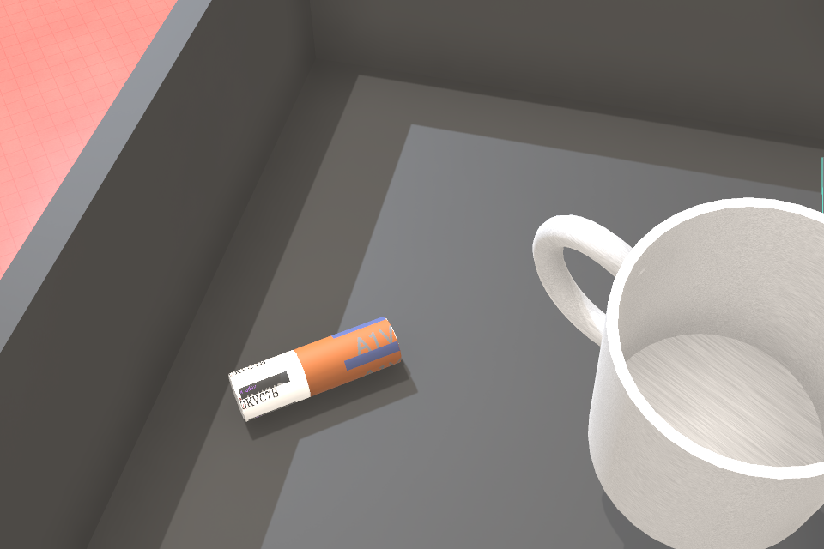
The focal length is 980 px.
Does the mug at (705,368) fall at a range of less than 600mm from the camera? Reply YES or NO.
YES
Does the battery at (314,368) fall at a range of less than 700mm from the camera? Reply YES or NO.
YES
Does the surface at (504,461) fall at a range of less than 240mm from the camera? Reply YES or NO.
NO
Does the surface at (487,527) fall at a range of less than 800mm from the camera? Reply YES or NO.
YES
Does the surface at (637,54) fall at a range of less than 230mm from the camera? Reply YES or NO.
NO
Does the surface at (628,399) fall at a range of less than 100mm from the camera? Reply YES or NO.
NO
